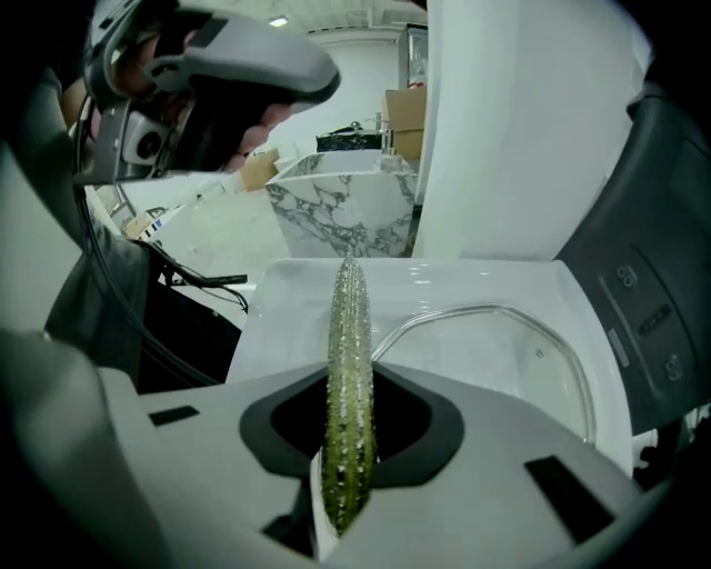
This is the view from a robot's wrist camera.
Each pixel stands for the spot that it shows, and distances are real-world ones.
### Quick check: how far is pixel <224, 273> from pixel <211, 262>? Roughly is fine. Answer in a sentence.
I'd say 17 inches.

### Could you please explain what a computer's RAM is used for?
RAM temporarily stores the data and programs a computer is actively using.

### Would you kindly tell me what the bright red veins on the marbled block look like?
The veins are dark grey, not red.

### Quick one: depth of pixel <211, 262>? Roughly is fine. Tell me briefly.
Estimated at 67 inches.

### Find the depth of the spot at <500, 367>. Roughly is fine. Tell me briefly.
Around 5 inches.

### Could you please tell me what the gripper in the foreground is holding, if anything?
A long, bumpy green object, like a cucumber.

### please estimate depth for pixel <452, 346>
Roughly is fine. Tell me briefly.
Maybe 6 inches.

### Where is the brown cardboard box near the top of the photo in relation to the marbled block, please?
Behind it, towards the right.

